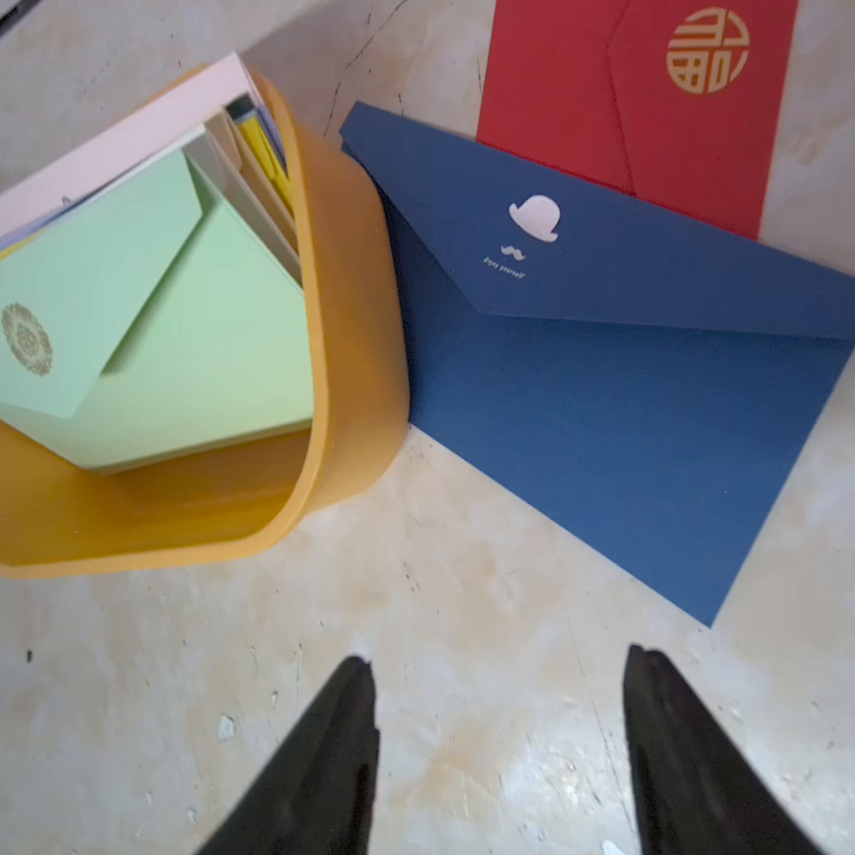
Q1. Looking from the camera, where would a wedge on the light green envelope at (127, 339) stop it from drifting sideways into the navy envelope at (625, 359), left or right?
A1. right

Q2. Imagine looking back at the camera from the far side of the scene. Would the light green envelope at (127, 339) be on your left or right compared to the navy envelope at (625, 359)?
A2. right

